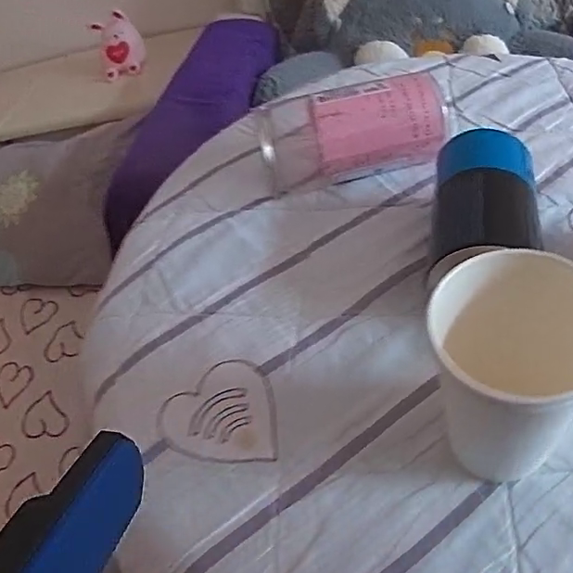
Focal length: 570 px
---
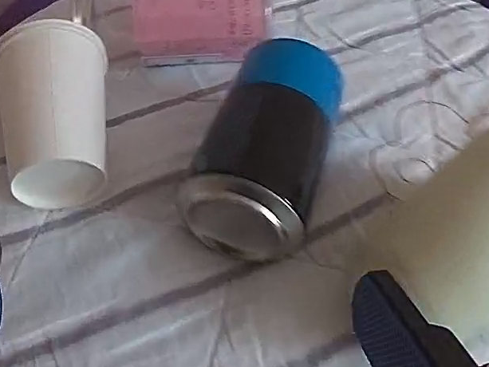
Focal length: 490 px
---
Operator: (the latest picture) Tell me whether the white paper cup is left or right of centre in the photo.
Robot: left
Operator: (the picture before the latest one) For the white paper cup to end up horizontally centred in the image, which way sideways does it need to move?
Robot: left
